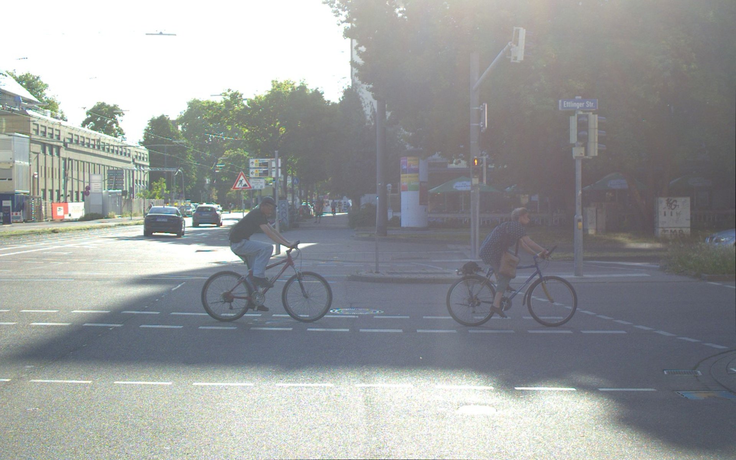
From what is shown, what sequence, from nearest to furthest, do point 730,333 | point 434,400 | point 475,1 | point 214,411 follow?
point 214,411 → point 434,400 → point 730,333 → point 475,1

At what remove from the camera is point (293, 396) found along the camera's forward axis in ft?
35.2

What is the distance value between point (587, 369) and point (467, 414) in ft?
10.2

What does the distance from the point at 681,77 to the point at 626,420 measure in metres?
34.1

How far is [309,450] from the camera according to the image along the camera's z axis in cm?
846

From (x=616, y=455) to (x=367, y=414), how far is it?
2.14 metres

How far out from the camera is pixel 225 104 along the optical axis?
78.8m

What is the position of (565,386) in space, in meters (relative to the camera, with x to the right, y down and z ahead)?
(1.79, 1.43, 11.75)

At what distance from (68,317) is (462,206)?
2394 inches

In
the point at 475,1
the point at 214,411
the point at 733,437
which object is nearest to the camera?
the point at 733,437

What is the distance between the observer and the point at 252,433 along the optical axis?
29.4ft

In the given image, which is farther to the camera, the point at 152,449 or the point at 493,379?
the point at 493,379

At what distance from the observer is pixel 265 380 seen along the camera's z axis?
1177 centimetres

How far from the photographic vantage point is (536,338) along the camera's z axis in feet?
51.9

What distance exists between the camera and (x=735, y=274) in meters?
24.3

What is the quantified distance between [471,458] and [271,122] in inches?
2710

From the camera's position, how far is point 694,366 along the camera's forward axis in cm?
1333

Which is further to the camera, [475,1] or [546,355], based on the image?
[475,1]

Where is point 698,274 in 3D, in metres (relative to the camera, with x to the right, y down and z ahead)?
(6.37, 0.93, 25.11)

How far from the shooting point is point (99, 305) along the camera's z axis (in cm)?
1937

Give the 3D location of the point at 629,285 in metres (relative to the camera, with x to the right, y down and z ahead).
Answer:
(4.71, 1.08, 23.46)

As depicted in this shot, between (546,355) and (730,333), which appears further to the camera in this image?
(730,333)

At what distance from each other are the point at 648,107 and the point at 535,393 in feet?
113
